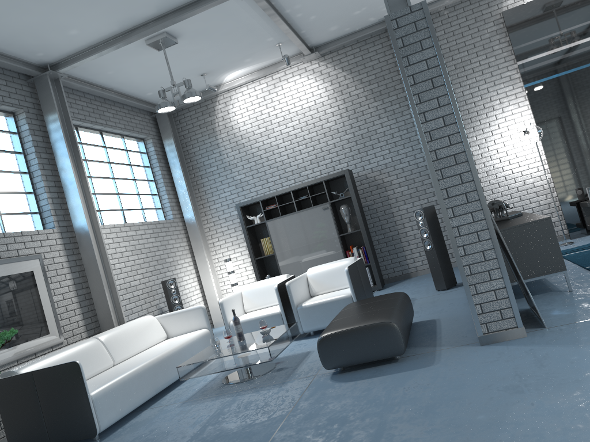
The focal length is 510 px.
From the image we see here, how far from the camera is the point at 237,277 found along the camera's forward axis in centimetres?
902

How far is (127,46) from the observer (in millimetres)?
6397

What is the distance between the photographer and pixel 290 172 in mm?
8679

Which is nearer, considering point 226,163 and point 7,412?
point 7,412

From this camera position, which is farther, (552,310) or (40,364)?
(40,364)

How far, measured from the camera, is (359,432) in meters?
2.76

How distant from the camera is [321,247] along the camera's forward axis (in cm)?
798

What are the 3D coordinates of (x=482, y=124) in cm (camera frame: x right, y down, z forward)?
(287, -148, 781)

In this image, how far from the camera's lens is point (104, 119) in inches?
301

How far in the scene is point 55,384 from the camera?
4.01 meters

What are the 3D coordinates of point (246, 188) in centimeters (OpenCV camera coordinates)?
(-84, -57, 890)

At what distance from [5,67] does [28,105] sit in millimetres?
541

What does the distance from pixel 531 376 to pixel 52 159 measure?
228 inches

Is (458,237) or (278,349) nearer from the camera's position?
(458,237)

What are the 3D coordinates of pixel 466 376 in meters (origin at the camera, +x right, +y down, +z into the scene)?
(1.06, 0.96, 3.14)

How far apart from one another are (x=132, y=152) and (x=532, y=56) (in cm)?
638

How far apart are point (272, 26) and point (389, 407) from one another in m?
5.59

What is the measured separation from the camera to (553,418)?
7.59 ft

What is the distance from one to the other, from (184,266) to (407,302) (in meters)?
4.94

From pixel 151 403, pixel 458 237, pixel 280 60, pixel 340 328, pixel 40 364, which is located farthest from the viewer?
pixel 280 60

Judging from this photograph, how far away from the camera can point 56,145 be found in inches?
245

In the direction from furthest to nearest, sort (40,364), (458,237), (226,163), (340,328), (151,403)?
(226,163), (151,403), (40,364), (340,328), (458,237)

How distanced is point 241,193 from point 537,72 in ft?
16.4
